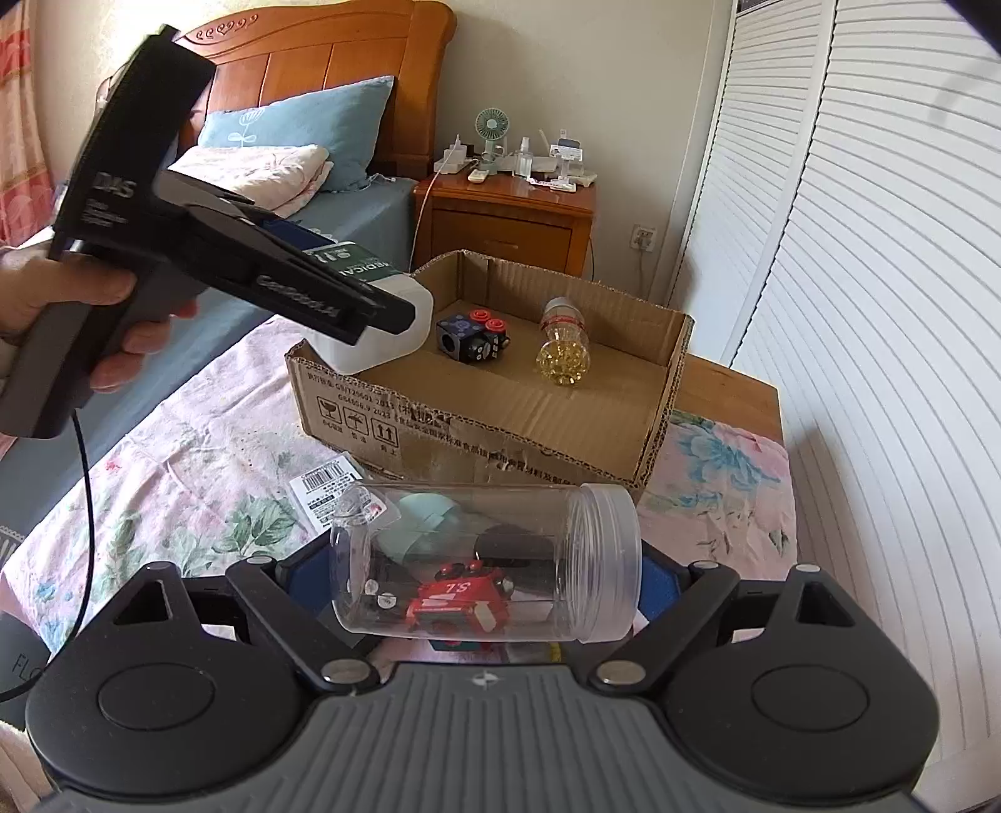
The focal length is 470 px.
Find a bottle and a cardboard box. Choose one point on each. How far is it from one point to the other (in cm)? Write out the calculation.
Bottle: pixel (564, 357), depth ~ 38.5 cm
Cardboard box: pixel (422, 416), depth ~ 27.1 cm
Offset in the image plane ~ 11.6 cm
Depth offset = 38.5 - 27.1 = 11.4 cm
Total distance = sqrt(offset in the image plane**2 + depth offset**2) = sqrt(11.6**2 + 11.4**2) = 16.3 cm
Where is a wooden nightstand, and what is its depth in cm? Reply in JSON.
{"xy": [508, 218], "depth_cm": 110.4}
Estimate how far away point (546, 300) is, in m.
0.46
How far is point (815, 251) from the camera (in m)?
0.49
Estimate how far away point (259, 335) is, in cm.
45.3
